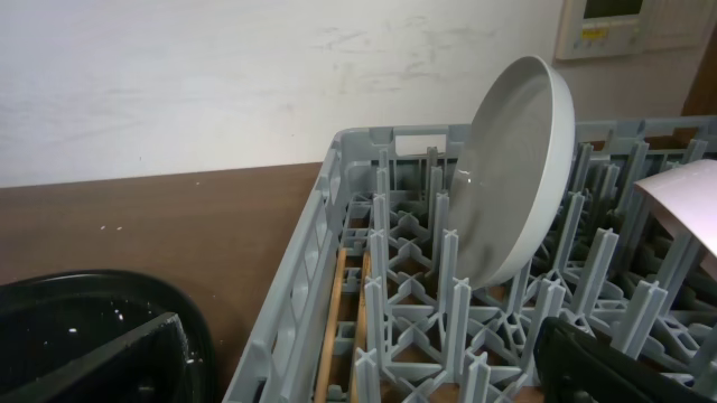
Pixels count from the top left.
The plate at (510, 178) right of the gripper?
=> Yes
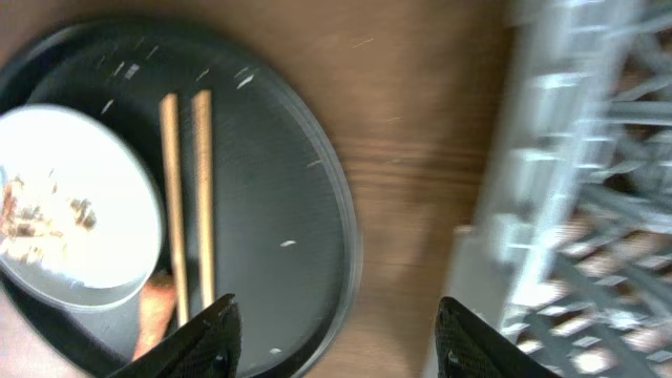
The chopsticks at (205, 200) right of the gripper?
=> No
